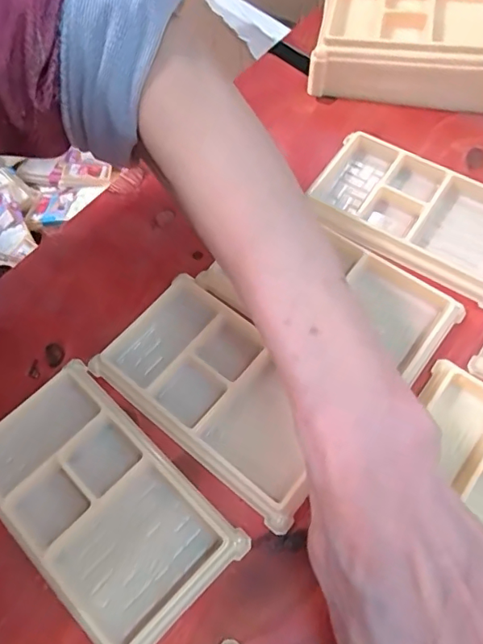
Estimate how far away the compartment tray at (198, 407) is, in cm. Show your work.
Edges: (124, 330), (307, 494)
Actual size ≈ 13.1 cm
Size in pixels = √((307 - 124)² + (494 - 330)²) = 246 px
Focal length ≈ 500 px
Distance from the camera = focal length · actual size / size in pixels = 500 · 13.1 / 246 = 26.6 cm
